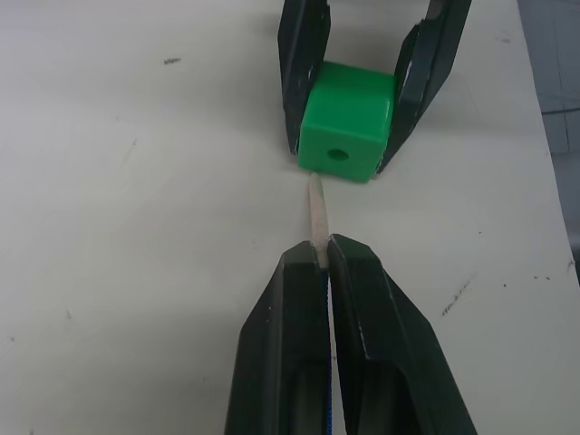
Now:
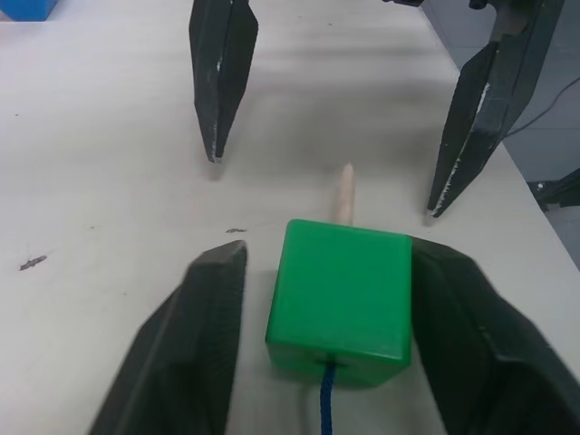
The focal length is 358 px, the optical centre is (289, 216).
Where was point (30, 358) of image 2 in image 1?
[150, 121]
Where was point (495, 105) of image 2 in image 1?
moved
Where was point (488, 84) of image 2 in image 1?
moved
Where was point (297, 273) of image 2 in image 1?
[325, 80]
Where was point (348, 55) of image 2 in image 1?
out of view
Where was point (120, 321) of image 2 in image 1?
[206, 111]
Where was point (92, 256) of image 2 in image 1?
[190, 73]
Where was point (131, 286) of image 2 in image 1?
[215, 94]
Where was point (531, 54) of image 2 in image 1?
moved
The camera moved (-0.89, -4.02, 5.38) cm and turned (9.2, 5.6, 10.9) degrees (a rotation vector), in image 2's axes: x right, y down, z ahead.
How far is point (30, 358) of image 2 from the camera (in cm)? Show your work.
Same point in image 1: (150, 121)
Lens distortion: small
Without the rotation = (150, 121) rotated by (-9.2, -5.6, -10.9) degrees = (101, 209)
Shift in y = 209 − 358 = -149 px
Pixels from centre = 209 − 216 = -7 px
Depth = (focal length × move down − pixels from centre × move ahead) / shift = (358 × (-4.02) − (-7) × 5.38) / (-149) = (-1439.16 − (-37.66)) / (-149) = -1401.5 / (-149) = 9.4 cm
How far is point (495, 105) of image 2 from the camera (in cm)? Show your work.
Same point in image 1: it moved, so can't triangulate
Estimated depth ≈ 9.6 cm
